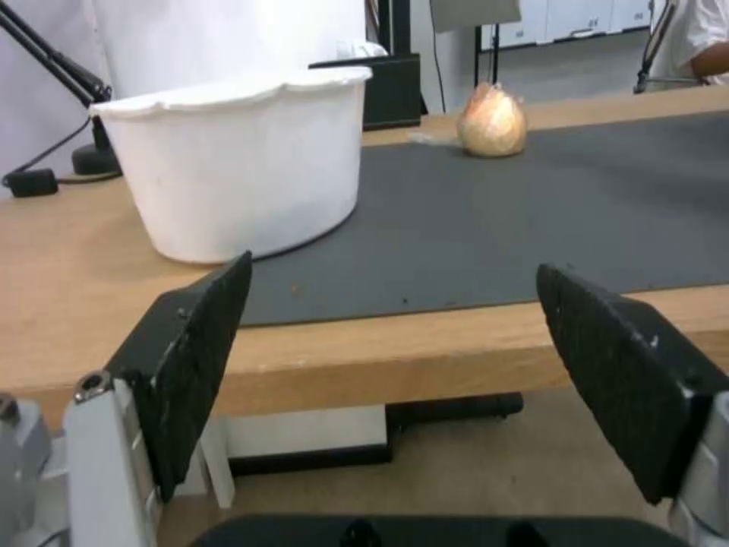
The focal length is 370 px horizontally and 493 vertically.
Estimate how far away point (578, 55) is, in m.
2.752
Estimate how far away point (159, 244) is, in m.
0.305
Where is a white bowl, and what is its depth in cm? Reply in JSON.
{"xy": [244, 164], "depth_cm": 25.4}
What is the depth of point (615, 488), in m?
1.008
